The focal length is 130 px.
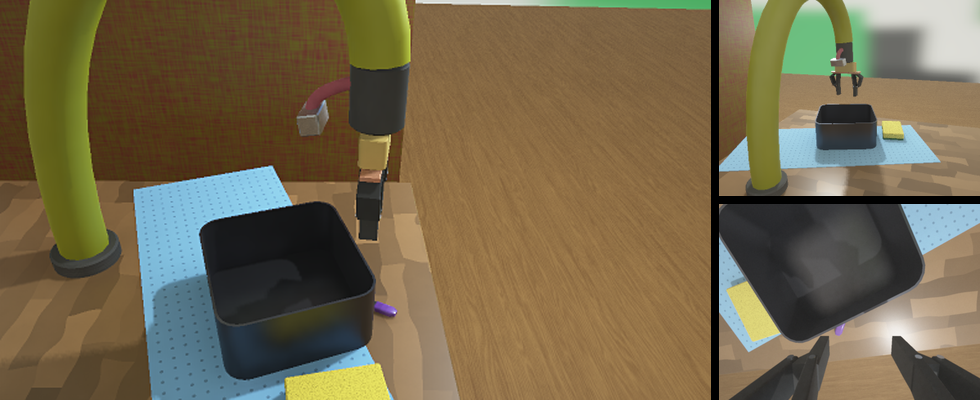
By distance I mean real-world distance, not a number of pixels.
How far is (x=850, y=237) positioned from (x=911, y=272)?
0.119 meters

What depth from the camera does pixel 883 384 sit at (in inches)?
41.61

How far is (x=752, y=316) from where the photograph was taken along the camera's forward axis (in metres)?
0.232

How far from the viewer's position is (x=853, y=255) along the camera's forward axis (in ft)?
0.735

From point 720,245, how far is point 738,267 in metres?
0.151

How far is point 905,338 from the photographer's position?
0.823 ft

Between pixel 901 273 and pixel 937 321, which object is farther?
pixel 937 321

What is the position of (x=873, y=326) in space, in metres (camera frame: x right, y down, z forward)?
(0.048, 0.048, 0.250)

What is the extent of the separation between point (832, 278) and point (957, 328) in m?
0.255

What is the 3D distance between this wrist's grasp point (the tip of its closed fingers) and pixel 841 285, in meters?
0.131

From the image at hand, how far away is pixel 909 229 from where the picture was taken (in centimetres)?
13.5

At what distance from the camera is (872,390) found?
3.521 feet

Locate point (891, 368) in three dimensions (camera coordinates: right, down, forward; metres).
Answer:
(0.337, 0.534, 1.027)

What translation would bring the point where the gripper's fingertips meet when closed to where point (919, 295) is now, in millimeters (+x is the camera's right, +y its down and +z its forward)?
(118, -56, 104)

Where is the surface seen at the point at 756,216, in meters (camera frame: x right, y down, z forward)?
(-0.127, -0.117, 0.173)

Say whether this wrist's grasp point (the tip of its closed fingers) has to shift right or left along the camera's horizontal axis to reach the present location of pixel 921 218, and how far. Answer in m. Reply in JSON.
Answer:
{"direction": "right", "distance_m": 0.108}

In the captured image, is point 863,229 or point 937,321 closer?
point 863,229

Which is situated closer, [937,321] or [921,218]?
[921,218]

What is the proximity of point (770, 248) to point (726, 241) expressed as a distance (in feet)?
0.272

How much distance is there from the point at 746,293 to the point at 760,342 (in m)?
0.109

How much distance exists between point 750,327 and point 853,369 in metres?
0.980

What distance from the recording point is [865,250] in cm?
22.1

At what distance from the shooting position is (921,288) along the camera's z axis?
0.232 metres

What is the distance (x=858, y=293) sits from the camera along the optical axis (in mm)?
236
